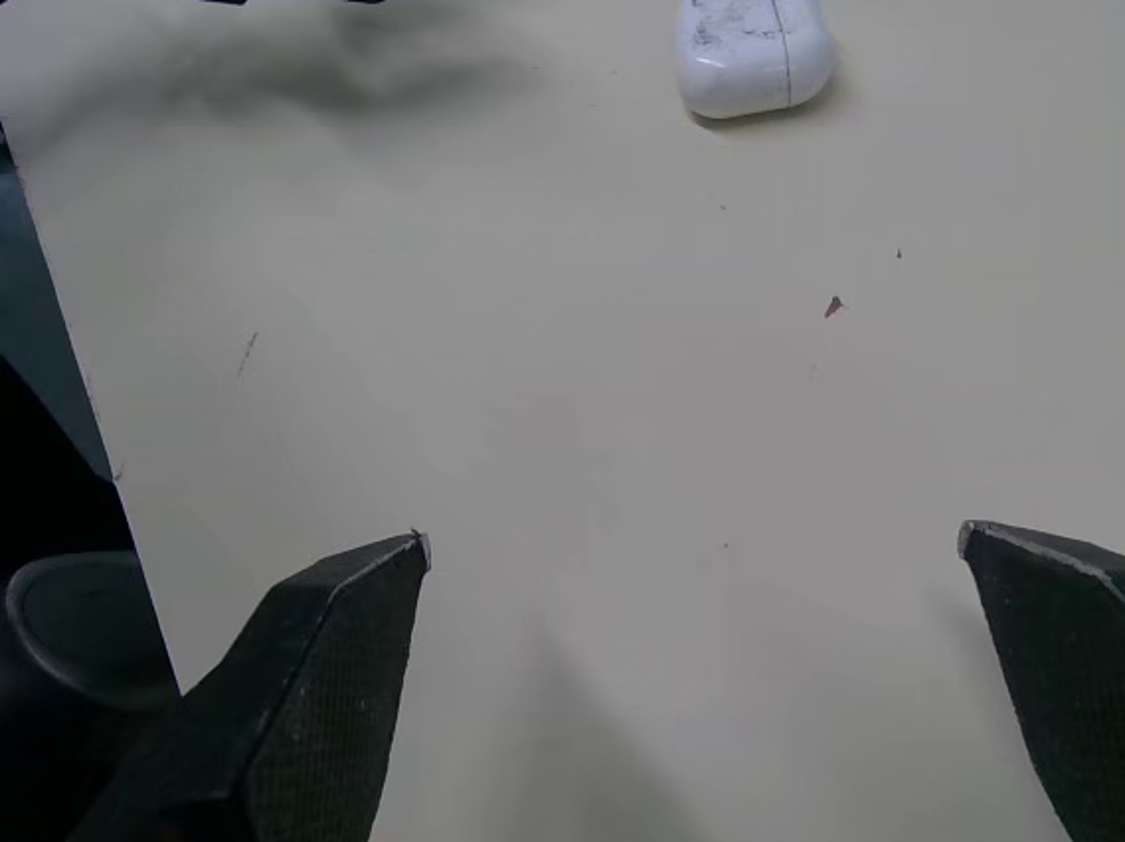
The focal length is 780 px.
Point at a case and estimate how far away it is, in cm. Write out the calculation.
Position in the image: (754, 54)
Edges: (679, 60), (837, 60)
Size in pixels = 837 - 679 = 158 px
Physical size ≈ 4.5 cm
Distance from the camera = focal length * physical size / size in pixels = 780 * 4.5 / 158 = 22.2 cm
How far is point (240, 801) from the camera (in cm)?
5.6
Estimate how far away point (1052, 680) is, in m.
0.082
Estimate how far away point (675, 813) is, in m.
0.123
